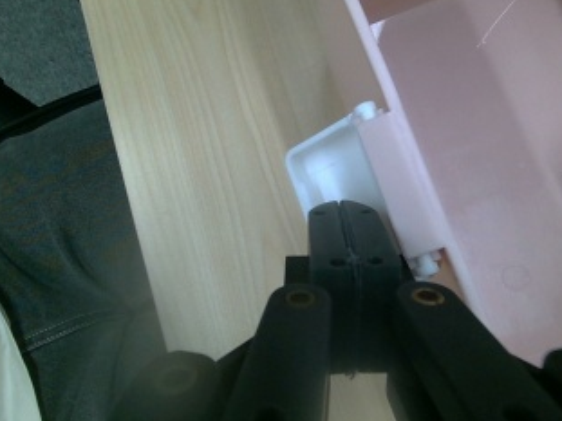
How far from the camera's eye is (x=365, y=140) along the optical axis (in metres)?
0.087

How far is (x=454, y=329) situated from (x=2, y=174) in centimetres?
37.6

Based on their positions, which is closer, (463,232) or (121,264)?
(463,232)

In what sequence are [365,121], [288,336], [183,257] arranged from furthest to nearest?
[183,257]
[365,121]
[288,336]

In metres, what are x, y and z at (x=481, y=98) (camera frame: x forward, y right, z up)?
(0.201, 0.106, 0.059)

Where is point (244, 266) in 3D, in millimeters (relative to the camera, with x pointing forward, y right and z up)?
(222, -20, -31)

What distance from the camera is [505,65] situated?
0.200 m

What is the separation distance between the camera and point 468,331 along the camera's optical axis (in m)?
0.061

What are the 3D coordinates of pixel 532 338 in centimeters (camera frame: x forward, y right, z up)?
(18.8, 12.6, -6.4)

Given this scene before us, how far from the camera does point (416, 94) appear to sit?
20.7 centimetres

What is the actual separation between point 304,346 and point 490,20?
217mm

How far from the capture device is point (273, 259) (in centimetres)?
21.9

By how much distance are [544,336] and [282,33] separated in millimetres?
215

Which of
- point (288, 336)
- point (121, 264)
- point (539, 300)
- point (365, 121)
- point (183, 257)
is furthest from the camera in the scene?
point (121, 264)

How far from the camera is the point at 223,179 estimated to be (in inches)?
9.01

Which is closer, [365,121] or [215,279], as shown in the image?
[365,121]

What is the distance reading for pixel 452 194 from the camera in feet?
0.659

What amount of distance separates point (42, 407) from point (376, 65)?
0.354m

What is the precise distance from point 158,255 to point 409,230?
181 mm

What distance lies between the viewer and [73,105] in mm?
436

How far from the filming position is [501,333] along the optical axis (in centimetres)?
19.1

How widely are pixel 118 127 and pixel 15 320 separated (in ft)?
0.626

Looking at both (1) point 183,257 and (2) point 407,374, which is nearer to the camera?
(2) point 407,374
